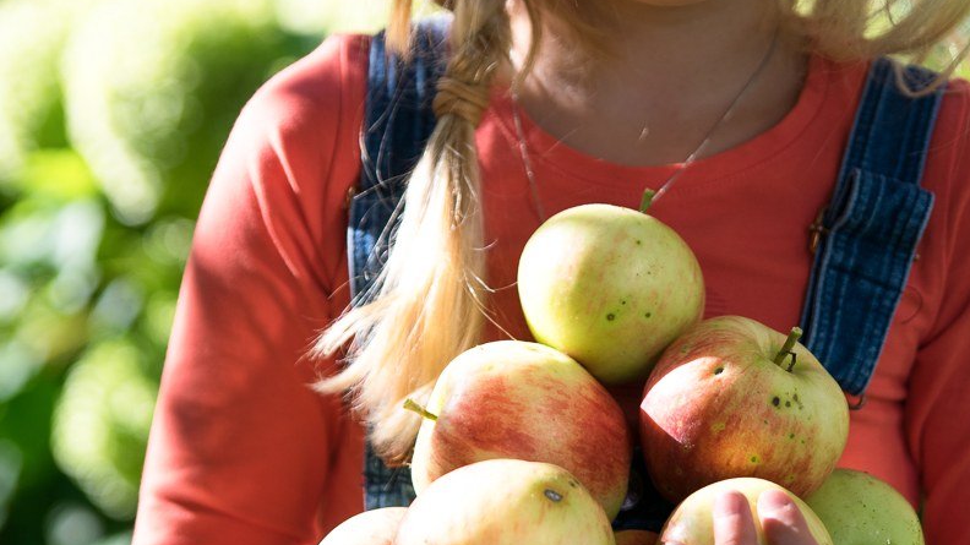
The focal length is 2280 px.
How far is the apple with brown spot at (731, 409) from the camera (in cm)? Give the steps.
Edge pixels: (639, 409), (849, 409)
Real size ≈ 6.9 cm
Size in the image = 849 − 639 = 210 px
Distance from the camera = focal length × real size ÷ size in the image = 2280 × 6.9 ÷ 210 = 74.9 cm
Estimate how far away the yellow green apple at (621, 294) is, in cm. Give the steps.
Edge pixels: (517, 294), (705, 294)
Real size ≈ 6.4 cm
Size in the image = 705 − 517 = 188 px
Distance from the camera = focal length × real size ÷ size in the image = 2280 × 6.4 ÷ 188 = 77.6 cm
